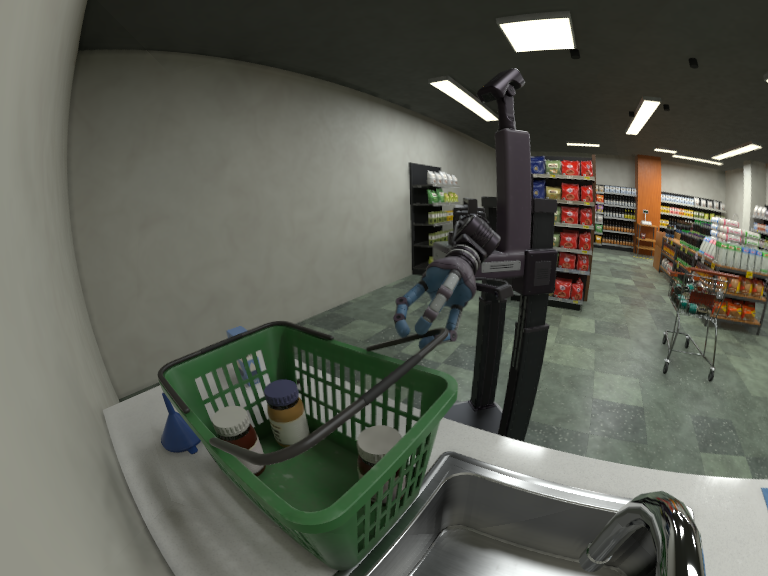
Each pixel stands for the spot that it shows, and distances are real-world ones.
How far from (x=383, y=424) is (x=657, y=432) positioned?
7.056 ft

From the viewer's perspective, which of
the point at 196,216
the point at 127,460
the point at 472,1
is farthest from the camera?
the point at 196,216

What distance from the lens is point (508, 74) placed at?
0.840 meters

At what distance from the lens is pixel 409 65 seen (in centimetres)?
301.3

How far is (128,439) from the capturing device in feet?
1.729

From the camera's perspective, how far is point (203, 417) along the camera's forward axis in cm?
49.6

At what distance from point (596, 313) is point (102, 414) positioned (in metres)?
4.519

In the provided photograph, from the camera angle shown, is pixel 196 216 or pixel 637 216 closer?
pixel 196 216

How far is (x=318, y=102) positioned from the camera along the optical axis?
132.03 inches

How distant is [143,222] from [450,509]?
281.0 cm

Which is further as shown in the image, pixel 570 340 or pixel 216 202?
pixel 570 340

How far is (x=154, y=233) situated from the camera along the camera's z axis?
215.0cm

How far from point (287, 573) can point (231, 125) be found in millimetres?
3286

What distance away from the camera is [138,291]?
2091 millimetres

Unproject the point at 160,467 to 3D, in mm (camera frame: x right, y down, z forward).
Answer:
(-474, 380, 472)

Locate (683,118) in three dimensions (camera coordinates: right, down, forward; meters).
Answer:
(4.827, -2.732, 2.873)

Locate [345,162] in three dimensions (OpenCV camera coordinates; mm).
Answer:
(-509, -1660, 3920)

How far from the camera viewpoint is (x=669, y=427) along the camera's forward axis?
1376 millimetres

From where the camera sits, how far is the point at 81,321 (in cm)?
93.7

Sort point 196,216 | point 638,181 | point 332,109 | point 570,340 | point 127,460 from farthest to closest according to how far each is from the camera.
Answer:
point 638,181 → point 332,109 → point 570,340 → point 196,216 → point 127,460

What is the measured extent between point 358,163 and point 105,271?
3.371 meters

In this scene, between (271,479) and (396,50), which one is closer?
(271,479)

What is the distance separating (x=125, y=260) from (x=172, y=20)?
6.423ft
